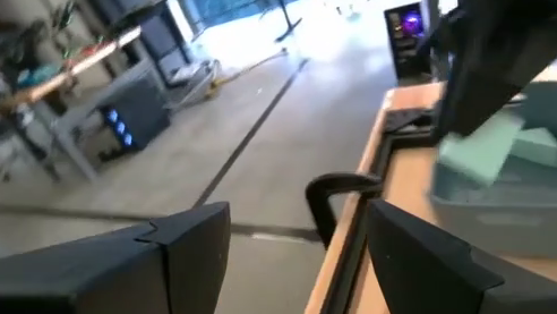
Left of the end effector or right of it, where's the teal bin at x=530, y=188? Format: JSON Answer: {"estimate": "right"}
remaining gripper advance to the teal bin at x=530, y=188 (metres)? Format: JSON Answer: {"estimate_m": 0.263}
